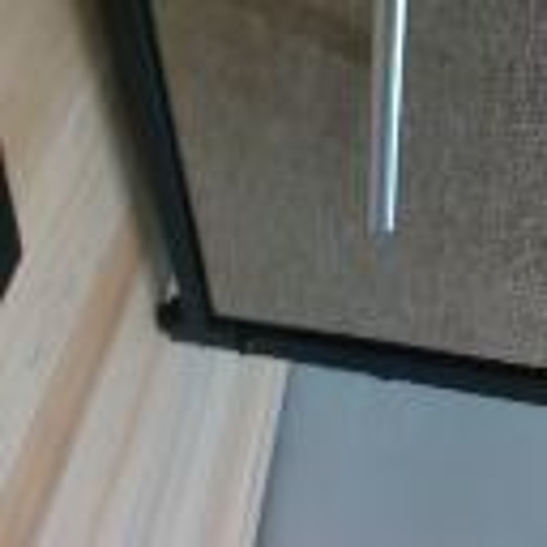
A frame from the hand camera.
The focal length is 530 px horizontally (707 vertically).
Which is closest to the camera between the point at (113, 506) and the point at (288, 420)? the point at (113, 506)
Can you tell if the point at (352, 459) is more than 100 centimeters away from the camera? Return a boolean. false
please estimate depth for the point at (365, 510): about 65.2 centimeters
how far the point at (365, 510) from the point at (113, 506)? about 41.5 centimeters
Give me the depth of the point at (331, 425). about 70.8 centimeters
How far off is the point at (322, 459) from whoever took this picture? about 68.8 centimeters
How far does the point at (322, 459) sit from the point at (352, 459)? about 3.8 centimeters
